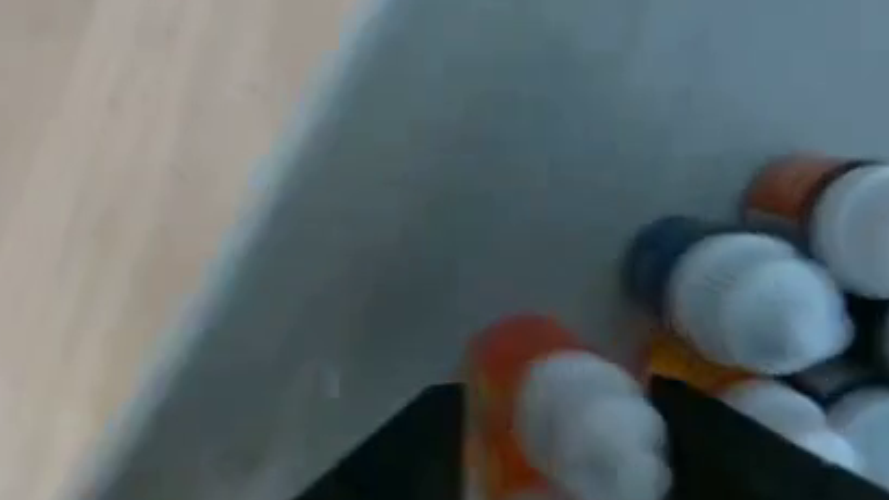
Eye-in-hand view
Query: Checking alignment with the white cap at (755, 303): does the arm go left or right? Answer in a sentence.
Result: Relative to my fingers, the white cap at (755, 303) is on my right.
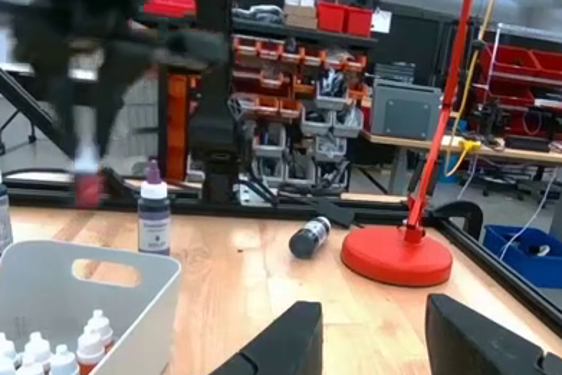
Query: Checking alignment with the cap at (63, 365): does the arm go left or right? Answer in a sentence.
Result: Relative to my fingers, the cap at (63, 365) is on my left.
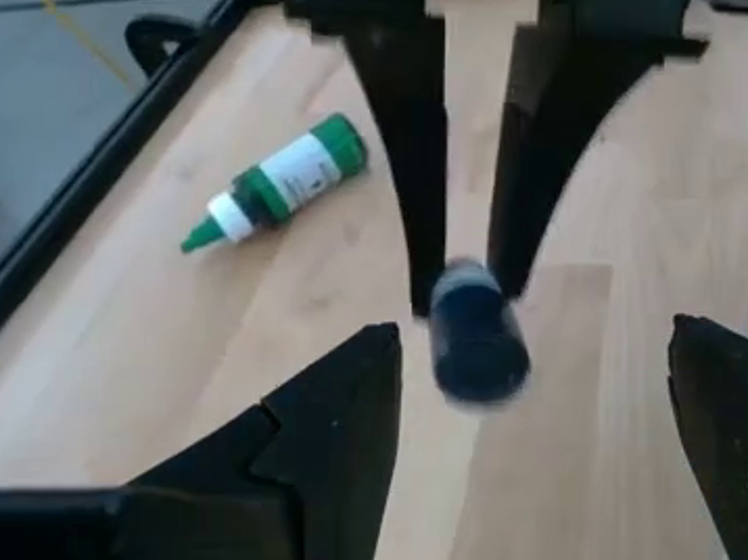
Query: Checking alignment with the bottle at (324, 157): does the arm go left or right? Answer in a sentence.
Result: Relative to my fingers, the bottle at (324, 157) is on my left.
